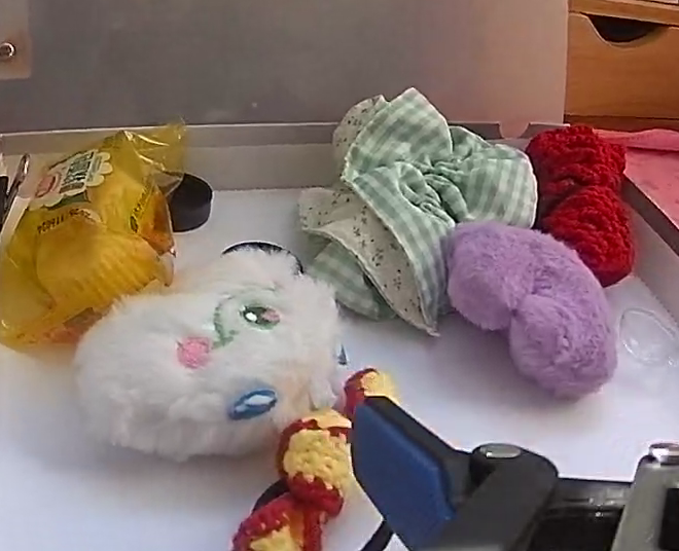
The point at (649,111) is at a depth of 51 cm.
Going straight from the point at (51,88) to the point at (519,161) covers 21 cm.
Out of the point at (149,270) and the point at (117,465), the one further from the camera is the point at (149,270).
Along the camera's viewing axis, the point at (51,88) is 33 cm out.
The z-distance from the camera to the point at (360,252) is 29 cm.
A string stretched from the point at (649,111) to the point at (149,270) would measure 40 cm.
